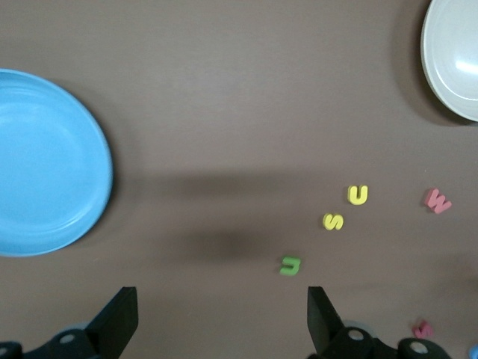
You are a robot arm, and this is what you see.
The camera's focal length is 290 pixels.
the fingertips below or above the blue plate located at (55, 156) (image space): Below
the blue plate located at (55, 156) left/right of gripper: Left
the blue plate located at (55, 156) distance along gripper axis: 7 inches
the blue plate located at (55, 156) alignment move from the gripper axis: 8 inches left; 3 inches up
